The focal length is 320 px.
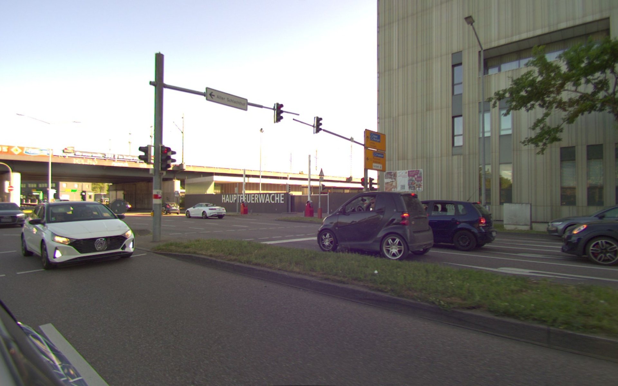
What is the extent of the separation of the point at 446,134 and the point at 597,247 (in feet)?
63.9

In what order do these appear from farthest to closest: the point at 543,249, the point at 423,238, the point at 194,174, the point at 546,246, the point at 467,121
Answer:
the point at 194,174 → the point at 467,121 → the point at 546,246 → the point at 543,249 → the point at 423,238

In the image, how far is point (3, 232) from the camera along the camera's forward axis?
49.5 feet

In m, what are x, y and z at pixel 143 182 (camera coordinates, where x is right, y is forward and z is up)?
(-30.53, 60.87, 1.78)

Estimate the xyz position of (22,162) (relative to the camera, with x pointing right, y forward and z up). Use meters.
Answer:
(-36.00, 41.08, 3.60)

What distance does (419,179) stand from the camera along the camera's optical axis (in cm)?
2638

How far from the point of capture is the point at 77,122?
36082mm

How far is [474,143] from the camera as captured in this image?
23.8 metres

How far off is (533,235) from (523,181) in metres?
9.22

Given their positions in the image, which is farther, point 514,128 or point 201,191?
point 201,191

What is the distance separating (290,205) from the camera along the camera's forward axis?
120 feet

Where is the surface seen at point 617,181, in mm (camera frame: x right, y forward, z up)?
(18264, 18725, 561)

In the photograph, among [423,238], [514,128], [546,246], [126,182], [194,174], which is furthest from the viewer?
[126,182]

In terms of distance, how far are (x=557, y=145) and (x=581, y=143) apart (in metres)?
1.14

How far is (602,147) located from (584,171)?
1620 mm

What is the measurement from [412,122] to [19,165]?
47396 mm

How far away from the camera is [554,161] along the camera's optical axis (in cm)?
2067

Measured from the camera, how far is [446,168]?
2504 centimetres

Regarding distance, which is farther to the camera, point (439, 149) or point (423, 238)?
point (439, 149)

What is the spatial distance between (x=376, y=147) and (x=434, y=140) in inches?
266

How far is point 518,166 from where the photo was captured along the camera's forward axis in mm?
21925

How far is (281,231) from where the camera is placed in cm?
1497
